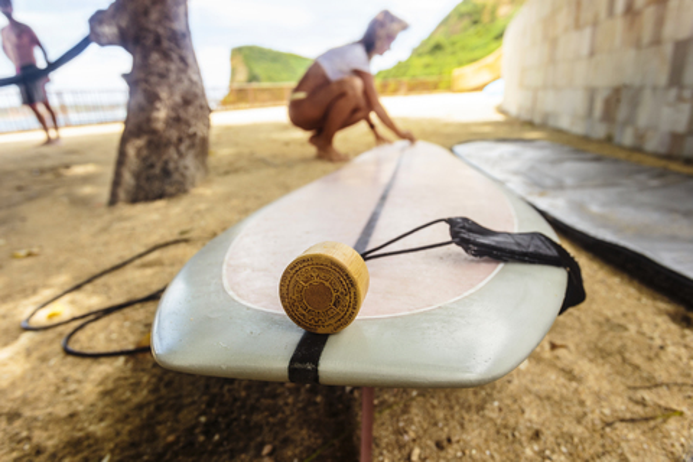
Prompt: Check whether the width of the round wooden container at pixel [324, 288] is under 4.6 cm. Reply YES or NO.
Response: NO.

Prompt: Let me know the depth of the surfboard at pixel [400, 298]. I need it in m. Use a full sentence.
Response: Relative to the camera, the surfboard at pixel [400, 298] sits at a depth of 0.503 m.

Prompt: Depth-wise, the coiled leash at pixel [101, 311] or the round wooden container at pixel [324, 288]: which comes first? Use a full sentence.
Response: Measured from the camera, the closer of the coiled leash at pixel [101, 311] and the round wooden container at pixel [324, 288] is the round wooden container.

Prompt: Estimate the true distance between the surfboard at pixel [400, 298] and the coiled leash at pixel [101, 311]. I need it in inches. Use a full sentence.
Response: The estimated distance from the coiled leash at pixel [101, 311] to the surfboard at pixel [400, 298] is 27.5 in.

